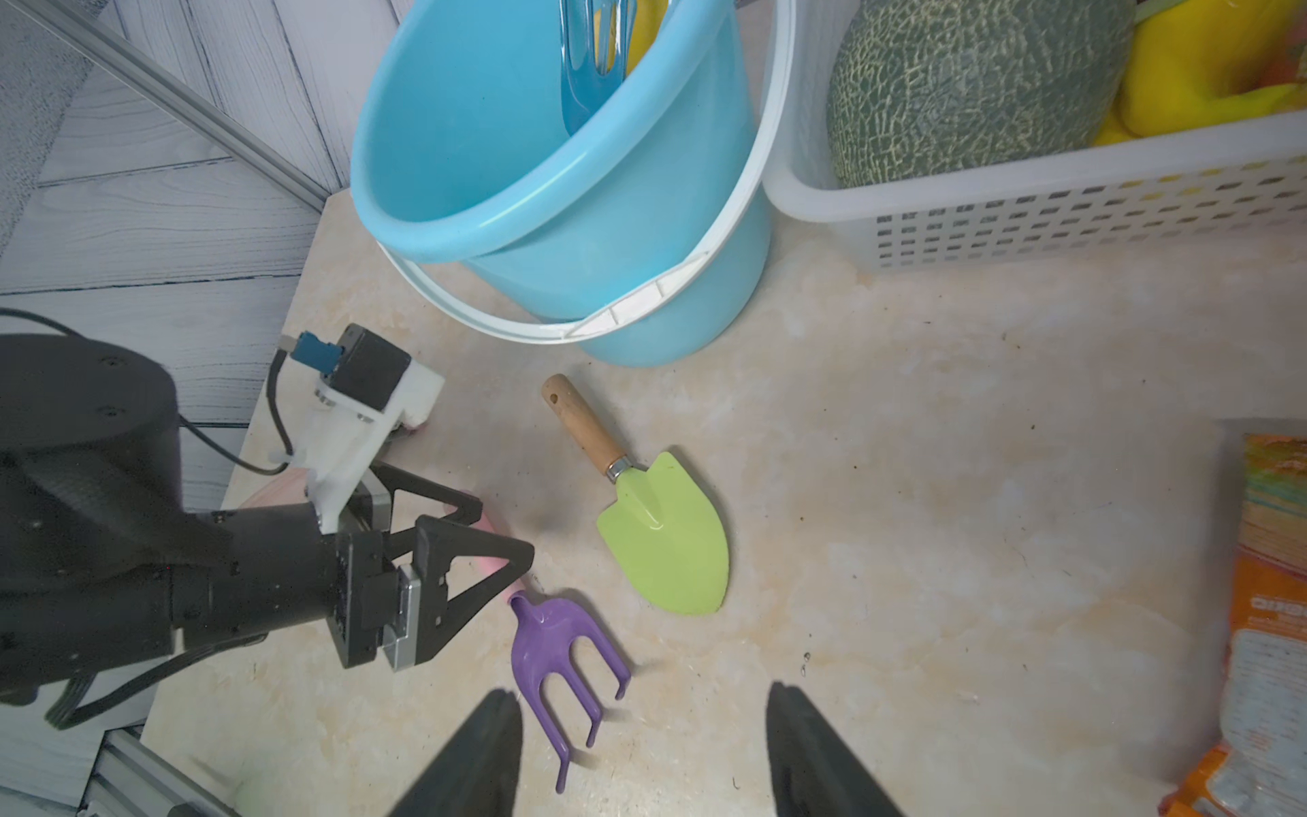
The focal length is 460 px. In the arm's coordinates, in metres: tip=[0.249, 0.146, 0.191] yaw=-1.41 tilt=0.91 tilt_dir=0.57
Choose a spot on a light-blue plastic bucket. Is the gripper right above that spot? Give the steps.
Light-blue plastic bucket: pixel (565, 216)
Where the gripper would land: (799, 646)
Gap right in the image: about -0.046 m
Gap up in the image: about 0.151 m
Image right, in the arm's axes = (cos(yaw), sin(yaw)) = (cos(-1.41), sin(-1.41)) = (0.160, -0.987)
Image up, in the arm's axes = (-sin(yaw), cos(yaw)) = (0.987, 0.160)
Move = gap right * image right + gap up * image up = -0.046 * (0.160, -0.987) + 0.151 * (0.987, 0.160) = (0.142, 0.070) m
New position = tip + move = (0.249, 0.146) + (0.142, 0.070) = (0.391, 0.216) m
Length of the move = sqrt(0.142^2 + 0.070^2) = 0.158 m
Lined up (within 0.02 m)? 0.158 >= 0.02, so no
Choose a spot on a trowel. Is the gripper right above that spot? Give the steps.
Trowel: pixel (660, 529)
Where the gripper would land: (799, 646)
Gap right in the image: about -0.078 m
Gap up in the image: about 0.061 m
Image right, in the arm's axes = (cos(yaw), sin(yaw)) = (cos(-1.41), sin(-1.41)) = (0.160, -0.987)
Image up, in the arm's axes = (-sin(yaw), cos(yaw)) = (0.987, 0.160)
Move = gap right * image right + gap up * image up = -0.078 * (0.160, -0.987) + 0.061 * (0.987, 0.160) = (0.048, 0.087) m
New position = tip + move = (0.249, 0.146) + (0.048, 0.087) = (0.297, 0.233) m
Length of the move = sqrt(0.048^2 + 0.087^2) = 0.099 m
Lined up (within 0.02 m)? 0.099 >= 0.02, so no
